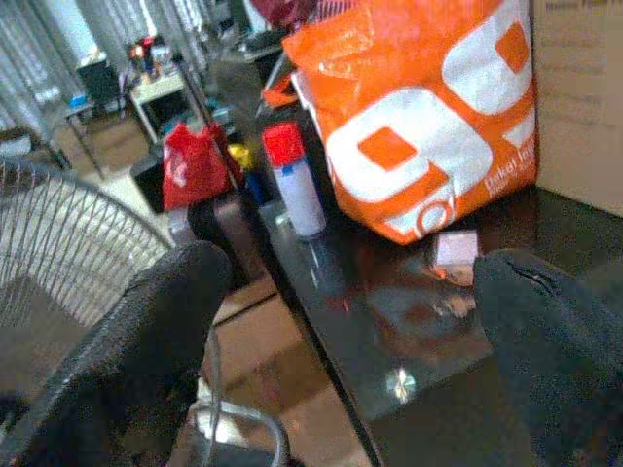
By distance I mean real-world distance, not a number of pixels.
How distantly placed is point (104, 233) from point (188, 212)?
80.6cm

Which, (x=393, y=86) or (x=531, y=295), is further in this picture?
(x=393, y=86)

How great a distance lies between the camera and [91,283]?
37.4 cm

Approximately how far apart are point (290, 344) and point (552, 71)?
0.762m

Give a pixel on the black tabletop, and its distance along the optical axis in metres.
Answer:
(429,378), 0.397 metres

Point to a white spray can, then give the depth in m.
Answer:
(294, 185), 0.627 m

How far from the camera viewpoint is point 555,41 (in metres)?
0.484

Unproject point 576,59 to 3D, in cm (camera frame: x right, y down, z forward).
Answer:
(31.2, -21.0, 46.9)

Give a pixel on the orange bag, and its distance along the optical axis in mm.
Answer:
(419, 117), 497 mm

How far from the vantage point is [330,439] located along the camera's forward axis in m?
0.966

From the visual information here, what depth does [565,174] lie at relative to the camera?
21.75 inches

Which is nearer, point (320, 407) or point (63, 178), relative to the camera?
point (63, 178)

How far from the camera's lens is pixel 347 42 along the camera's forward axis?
0.470m

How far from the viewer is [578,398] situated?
2.52 inches

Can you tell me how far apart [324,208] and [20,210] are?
0.449 metres

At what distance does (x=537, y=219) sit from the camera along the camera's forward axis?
1.780ft

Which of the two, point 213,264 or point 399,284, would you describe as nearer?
point 213,264

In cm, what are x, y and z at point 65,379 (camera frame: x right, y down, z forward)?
(-3.6, 2.1, 5.7)

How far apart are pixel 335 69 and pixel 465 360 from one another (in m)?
0.367

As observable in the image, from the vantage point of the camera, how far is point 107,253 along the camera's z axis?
381mm
